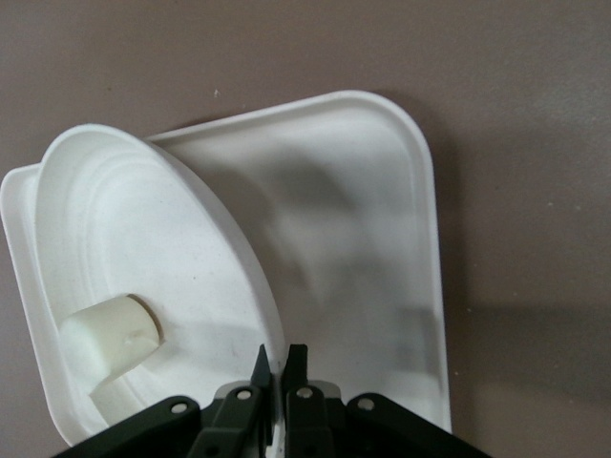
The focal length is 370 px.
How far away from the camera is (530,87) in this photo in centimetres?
13.0

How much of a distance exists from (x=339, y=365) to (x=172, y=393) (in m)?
0.10

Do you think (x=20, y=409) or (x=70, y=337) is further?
(x=20, y=409)

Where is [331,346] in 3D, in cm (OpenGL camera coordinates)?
(1.2, -5.7, -18.0)

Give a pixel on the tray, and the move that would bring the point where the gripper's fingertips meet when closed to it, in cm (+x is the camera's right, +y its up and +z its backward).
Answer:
(382,239), offset (4.3, 5.6, 0.5)

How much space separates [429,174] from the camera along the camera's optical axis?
145mm

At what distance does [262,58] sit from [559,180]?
13.6cm

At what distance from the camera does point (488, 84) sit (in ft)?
0.45

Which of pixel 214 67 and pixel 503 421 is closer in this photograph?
pixel 503 421

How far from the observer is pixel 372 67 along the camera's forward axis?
0.15m

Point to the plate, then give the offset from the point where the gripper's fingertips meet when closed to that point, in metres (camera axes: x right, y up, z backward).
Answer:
[134, 247], offset (-0.079, 0.051, -0.027)

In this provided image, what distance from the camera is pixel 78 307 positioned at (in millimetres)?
217

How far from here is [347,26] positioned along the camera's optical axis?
0.15 meters

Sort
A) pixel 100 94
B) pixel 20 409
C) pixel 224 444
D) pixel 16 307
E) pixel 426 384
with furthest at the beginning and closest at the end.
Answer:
pixel 20 409
pixel 16 307
pixel 100 94
pixel 426 384
pixel 224 444

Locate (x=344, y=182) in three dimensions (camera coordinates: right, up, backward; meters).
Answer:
(0.016, 0.021, -0.162)

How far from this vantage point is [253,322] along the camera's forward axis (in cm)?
16.5

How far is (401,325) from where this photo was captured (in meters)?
0.16

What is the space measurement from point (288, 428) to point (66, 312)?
7.30 inches

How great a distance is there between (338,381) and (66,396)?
254 millimetres

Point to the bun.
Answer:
(110, 339)
